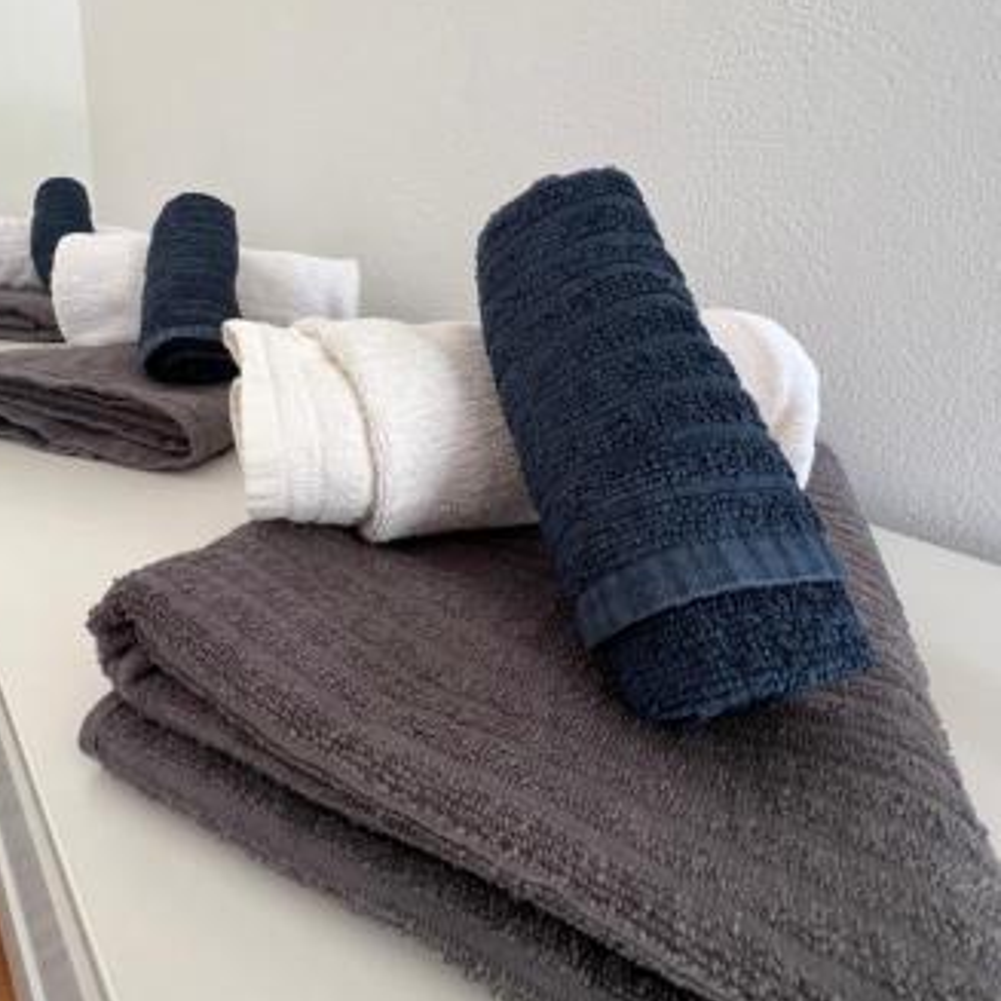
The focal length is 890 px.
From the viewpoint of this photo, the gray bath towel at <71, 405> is 75.5 centimetres away.
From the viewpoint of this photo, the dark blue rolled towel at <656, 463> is 41.9 centimetres away.
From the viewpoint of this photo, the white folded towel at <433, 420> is 53.3 centimetres away.
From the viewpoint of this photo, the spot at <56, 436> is 76.5 centimetres away.
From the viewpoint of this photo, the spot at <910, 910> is 32.0 centimetres away.
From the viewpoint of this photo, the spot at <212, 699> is 40.1 centimetres away.
